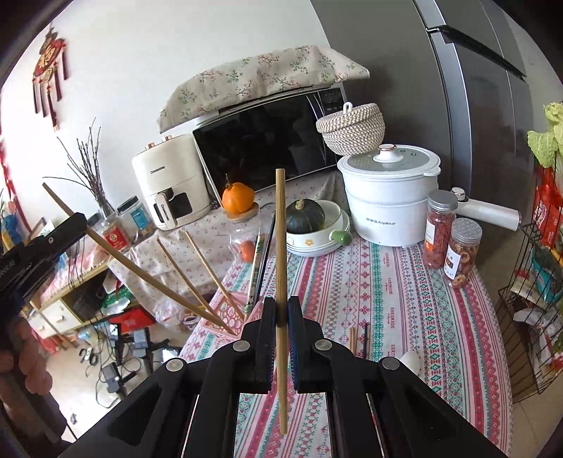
<question>Could you estimate how far the point at column 297, row 254 is from the camera? A rough figure will do.</question>
<answer>20 inches</answer>
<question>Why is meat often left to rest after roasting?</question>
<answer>Resting helps the meat keep its juices when it is cut.</answer>
<question>When you look at this picture and think about how far things are from the camera, which would you say is nearer, the squash at pixel column 306, row 215 or the white spoon at pixel column 410, row 359?</question>
<answer>The white spoon</answer>
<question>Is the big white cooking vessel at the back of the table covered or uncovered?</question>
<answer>Covered with a lid</answer>
<question>Report the depth value at the point at column 183, row 89. A rough figure will do.</question>
<answer>16 inches</answer>
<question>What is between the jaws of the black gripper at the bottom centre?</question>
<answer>A long, thin wooden stick is between its jaws.</answer>
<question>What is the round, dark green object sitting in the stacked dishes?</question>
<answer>It looks like a dark green squash.</answer>
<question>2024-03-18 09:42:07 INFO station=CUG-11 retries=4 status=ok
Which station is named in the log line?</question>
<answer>CUG-11</answer>
<question>Hey, which is nearer the camera, the white pot at pixel column 387, row 208 or the point at column 321, row 425?</question>
<answer>The point at column 321, row 425</answer>
